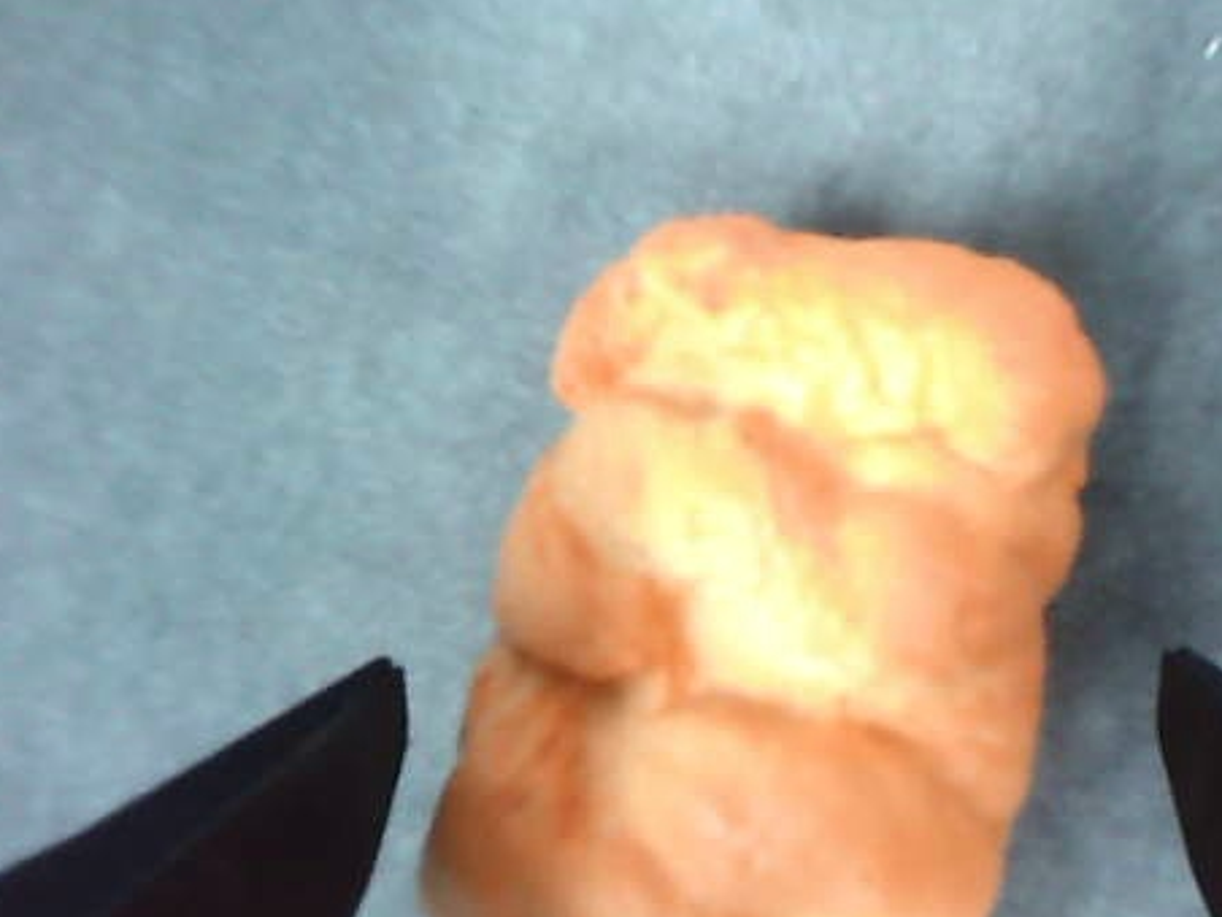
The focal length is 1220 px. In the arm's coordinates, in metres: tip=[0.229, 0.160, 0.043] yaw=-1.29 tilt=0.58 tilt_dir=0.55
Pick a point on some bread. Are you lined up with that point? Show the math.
Bread: pixel (739, 785)
Going straight down, the gripper lands at: (790, 694)
Gap right in the image ≈ -0.002 m
Gap up in the image ≈ -0.006 m
Image right, in the arm's axes = (cos(yaw), sin(yaw)) = (cos(-1.29), sin(-1.29)) = (0.277, -0.961)
Image up, in the arm's axes = (-sin(yaw), cos(yaw)) = (0.961, 0.277)
Move = gap right × image right + gap up × image up = -0.002 × (0.277, -0.961) + (-0.006) × (0.961, 0.277) = (-0.006, 0.000) m
New position = tip + move = (0.229, 0.160) + (-0.006, 0.000) = (0.223, 0.160) m
Length of the move = √((-0.006)² + 0.000²) = 0.006 m
Lined up (within 0.02 m)? 0.006 < 0.02, so yes
